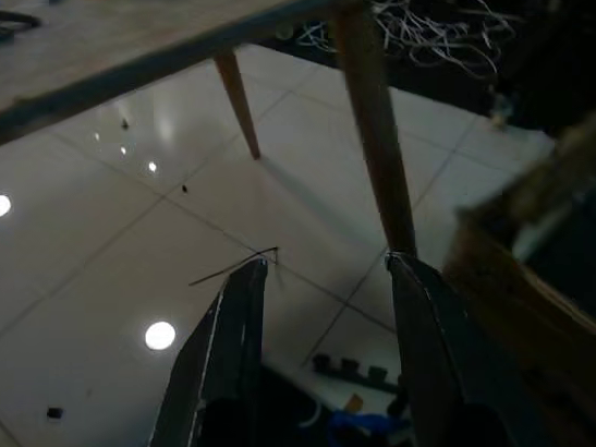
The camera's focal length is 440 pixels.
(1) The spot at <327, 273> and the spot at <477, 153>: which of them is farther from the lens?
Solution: Looks like the spot at <477, 153>.
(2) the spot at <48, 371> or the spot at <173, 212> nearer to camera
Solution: That would be the spot at <48, 371>.
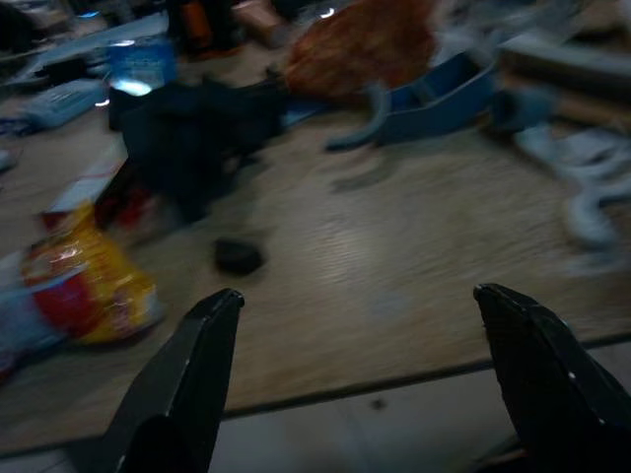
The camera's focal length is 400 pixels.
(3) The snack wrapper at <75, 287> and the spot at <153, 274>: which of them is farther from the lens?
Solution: Looks like the spot at <153, 274>.
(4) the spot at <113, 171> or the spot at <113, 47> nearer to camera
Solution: That would be the spot at <113, 171>.
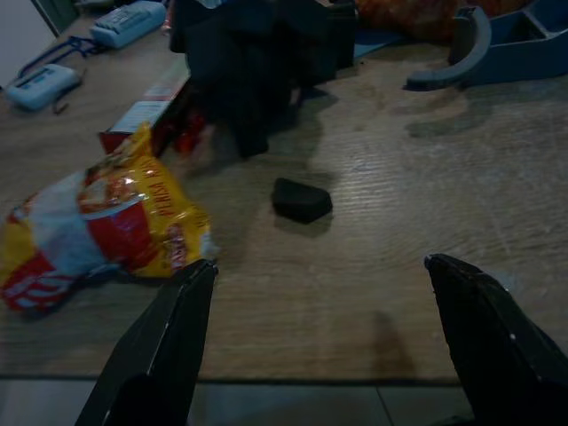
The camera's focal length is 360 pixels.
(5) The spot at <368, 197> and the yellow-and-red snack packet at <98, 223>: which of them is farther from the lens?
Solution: Looks like the spot at <368, 197>.
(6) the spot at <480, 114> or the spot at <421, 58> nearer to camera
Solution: That would be the spot at <480, 114>.
